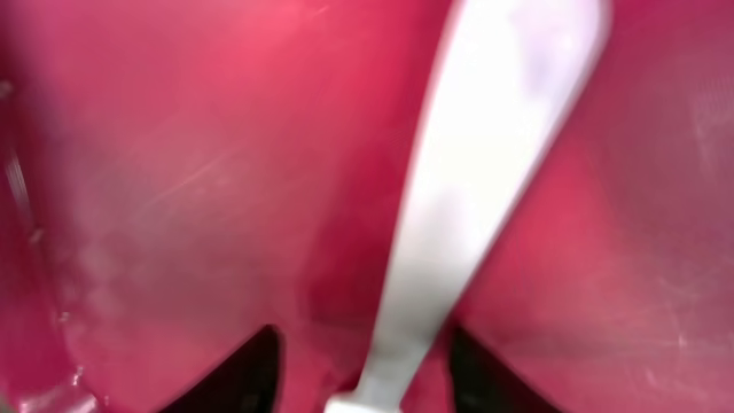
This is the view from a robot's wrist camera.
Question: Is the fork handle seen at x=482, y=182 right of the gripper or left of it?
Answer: Right.

